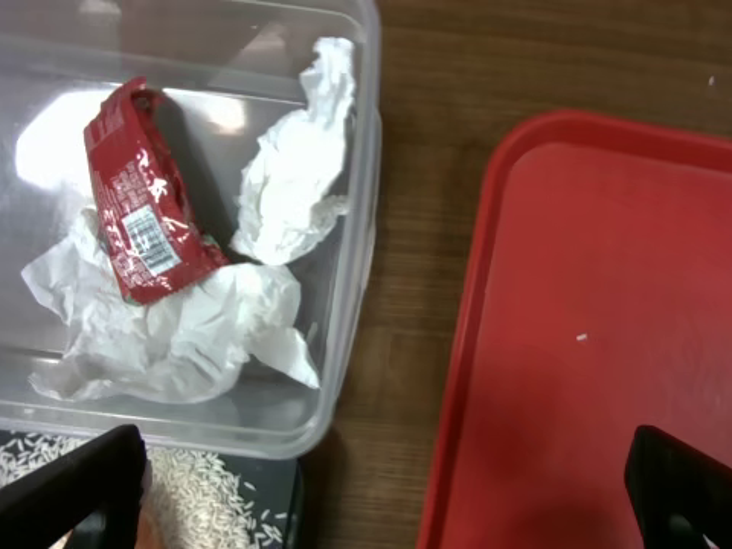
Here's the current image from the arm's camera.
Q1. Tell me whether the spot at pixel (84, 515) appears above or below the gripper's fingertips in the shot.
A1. Below.

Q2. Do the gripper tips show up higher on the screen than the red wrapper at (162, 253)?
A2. Nope.

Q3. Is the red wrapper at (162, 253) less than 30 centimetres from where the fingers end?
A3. Yep.

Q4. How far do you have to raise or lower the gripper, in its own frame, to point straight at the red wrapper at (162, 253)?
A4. 2.6 centimetres down.

